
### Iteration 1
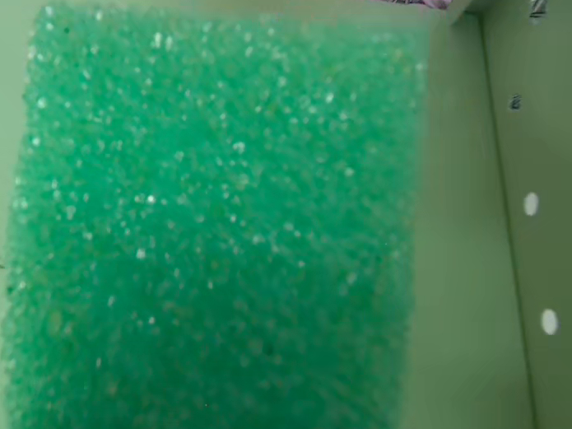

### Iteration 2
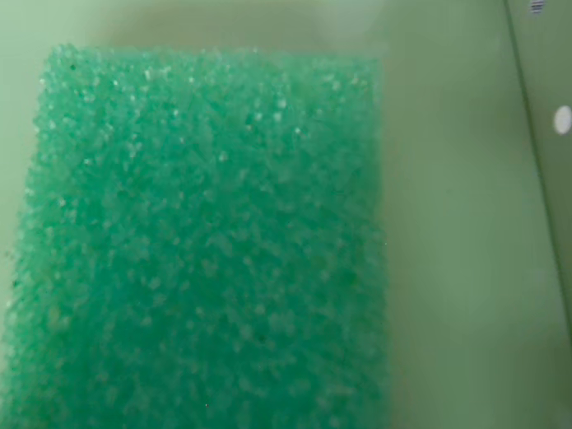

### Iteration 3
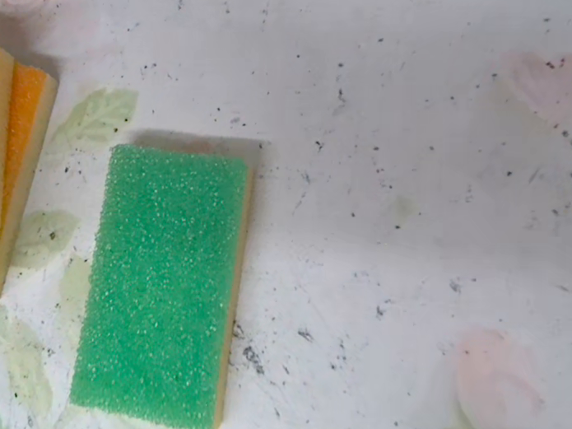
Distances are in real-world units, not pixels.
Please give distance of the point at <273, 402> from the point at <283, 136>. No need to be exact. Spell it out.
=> Twelve centimetres.
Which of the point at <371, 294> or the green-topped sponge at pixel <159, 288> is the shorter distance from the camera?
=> The green-topped sponge at pixel <159, 288>.
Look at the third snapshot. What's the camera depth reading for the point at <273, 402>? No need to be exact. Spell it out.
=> Twenty-seven centimetres.
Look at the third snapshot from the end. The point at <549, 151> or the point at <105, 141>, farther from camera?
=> The point at <549, 151>.
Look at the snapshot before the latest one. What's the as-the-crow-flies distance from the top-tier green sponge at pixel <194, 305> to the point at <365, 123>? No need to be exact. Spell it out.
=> Five centimetres.
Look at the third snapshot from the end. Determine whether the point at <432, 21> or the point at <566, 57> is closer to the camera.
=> The point at <566, 57>.
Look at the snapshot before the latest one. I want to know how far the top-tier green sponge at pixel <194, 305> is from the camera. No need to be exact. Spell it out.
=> Nine centimetres.
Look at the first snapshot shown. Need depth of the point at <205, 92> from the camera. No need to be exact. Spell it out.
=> Nine centimetres.
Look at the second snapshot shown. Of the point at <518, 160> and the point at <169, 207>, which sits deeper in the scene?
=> The point at <518, 160>.
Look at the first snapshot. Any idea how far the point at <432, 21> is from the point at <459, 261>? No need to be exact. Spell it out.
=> Eight centimetres.
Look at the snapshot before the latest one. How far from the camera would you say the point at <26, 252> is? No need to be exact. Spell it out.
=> Nine centimetres.
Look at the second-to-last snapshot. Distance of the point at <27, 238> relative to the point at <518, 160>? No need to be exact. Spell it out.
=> Eleven centimetres.
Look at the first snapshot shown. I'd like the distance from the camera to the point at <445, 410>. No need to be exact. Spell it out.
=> Fifteen centimetres.
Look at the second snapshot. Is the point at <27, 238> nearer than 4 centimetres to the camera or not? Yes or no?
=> No.
